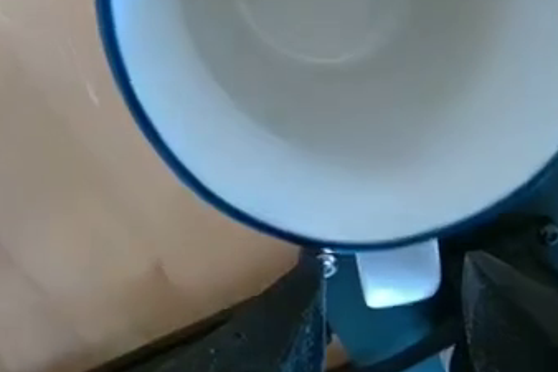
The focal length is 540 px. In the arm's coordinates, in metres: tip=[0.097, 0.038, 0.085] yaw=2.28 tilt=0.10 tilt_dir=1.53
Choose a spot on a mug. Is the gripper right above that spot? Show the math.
Mug: at (367, 43)
Going straight down, the gripper lands at: (347, 127)
Gap right in the image ≈ 0.004 m
Gap up in the image ≈ 0.035 m
Image right, in the arm's axes = (cos(yaw), sin(yaw)) = (cos(2.28), sin(2.28)) = (-0.651, 0.759)
Image up, in the arm's axes = (-sin(yaw), cos(yaw)) = (-0.759, -0.651)
Move = gap right · image right + gap up · image up = 0.004 · (-0.651, 0.759) + 0.035 · (-0.759, -0.651) = (-0.029, -0.020) m
Target = tip + move = (0.097, 0.038) + (-0.029, -0.020) = (0.068, 0.018) m
Length of the move = √((-0.029)² + (-0.020)²) = 0.035 m
Lined up (within 0.02 m)? 0.035 ≥ 0.02, so no
